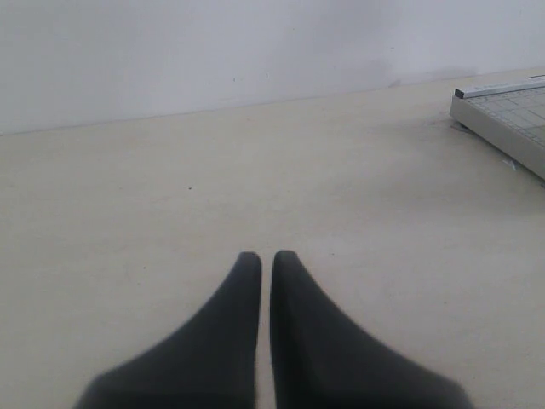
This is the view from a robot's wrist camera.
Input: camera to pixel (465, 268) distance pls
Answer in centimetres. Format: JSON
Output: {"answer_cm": 35.7}
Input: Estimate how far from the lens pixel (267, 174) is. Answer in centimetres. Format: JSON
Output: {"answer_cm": 49.7}
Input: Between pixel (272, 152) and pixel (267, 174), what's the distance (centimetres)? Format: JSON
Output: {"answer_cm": 5.2}
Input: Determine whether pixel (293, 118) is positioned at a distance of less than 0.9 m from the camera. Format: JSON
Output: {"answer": true}
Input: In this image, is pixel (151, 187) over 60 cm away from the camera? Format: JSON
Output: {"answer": false}
